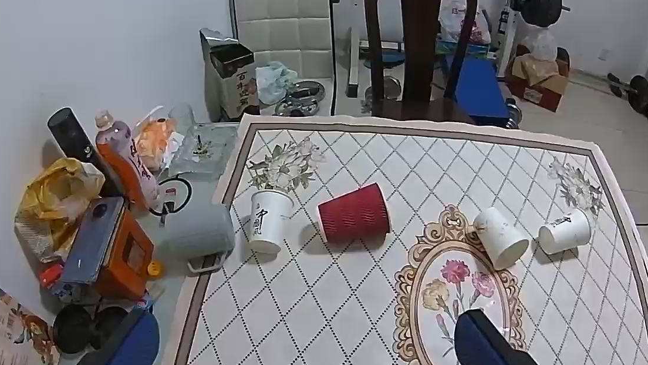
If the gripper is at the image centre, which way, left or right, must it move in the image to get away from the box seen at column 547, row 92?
left
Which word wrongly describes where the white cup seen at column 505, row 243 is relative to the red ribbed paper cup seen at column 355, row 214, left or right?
left
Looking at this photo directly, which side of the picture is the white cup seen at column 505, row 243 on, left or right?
right
